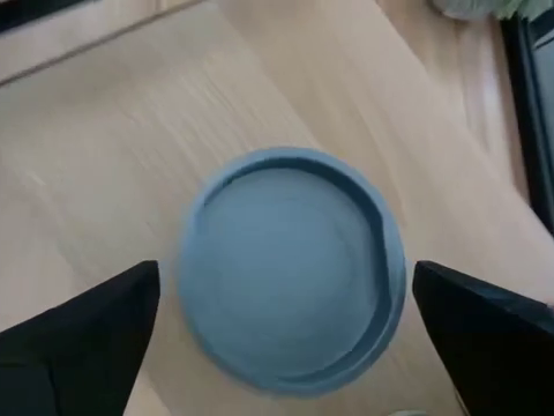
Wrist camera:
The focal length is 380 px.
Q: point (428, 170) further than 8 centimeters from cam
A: yes
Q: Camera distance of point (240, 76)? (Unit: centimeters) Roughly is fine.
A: 17 centimeters
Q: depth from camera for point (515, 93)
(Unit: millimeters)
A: 433 millimeters
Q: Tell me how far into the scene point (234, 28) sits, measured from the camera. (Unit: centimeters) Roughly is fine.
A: 18 centimeters
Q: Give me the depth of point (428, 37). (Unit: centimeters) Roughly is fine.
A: 42 centimeters
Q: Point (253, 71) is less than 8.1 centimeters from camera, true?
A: no
